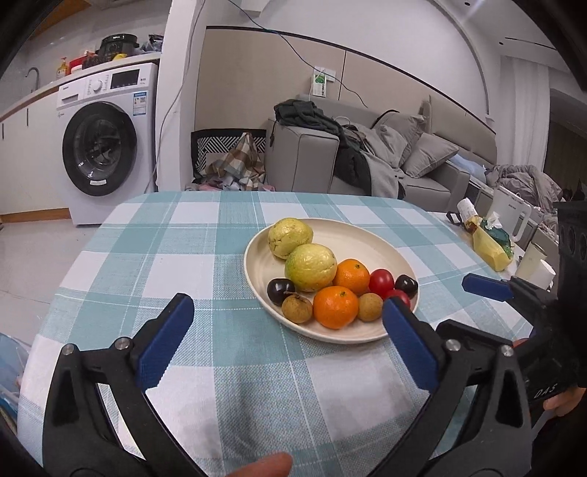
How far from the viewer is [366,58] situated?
1.325m

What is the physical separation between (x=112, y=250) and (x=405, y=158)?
5.040 feet

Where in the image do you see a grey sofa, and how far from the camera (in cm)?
(306, 160), 90.8 cm

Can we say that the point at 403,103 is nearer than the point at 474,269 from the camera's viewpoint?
No

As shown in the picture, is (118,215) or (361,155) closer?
(118,215)

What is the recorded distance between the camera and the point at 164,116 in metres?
0.837

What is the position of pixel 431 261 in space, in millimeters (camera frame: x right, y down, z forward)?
(236, 51, 312)

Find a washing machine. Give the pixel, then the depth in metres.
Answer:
(106,143), 0.933 metres

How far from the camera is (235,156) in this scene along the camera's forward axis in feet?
4.609

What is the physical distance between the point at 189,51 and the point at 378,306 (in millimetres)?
1199

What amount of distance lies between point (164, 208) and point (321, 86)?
1491mm

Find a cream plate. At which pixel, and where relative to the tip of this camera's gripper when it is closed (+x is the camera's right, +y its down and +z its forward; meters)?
[367,239], offset (0.113, -0.022, 0.175)

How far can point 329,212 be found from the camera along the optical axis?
1.349 feet

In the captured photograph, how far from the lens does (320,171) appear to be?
37.41 inches

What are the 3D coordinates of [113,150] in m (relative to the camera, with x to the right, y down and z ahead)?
(-0.972, -0.443, 0.927)

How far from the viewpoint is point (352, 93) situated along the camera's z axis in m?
1.471

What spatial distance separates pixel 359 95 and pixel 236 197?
5.293 ft

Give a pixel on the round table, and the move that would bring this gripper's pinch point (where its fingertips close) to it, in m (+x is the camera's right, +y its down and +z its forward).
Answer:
(147,257), offset (-0.172, -0.001, 0.108)

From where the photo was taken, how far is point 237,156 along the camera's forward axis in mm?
1403

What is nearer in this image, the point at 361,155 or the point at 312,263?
the point at 312,263

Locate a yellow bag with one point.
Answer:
(490,248)

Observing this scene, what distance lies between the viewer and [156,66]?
69.5 cm
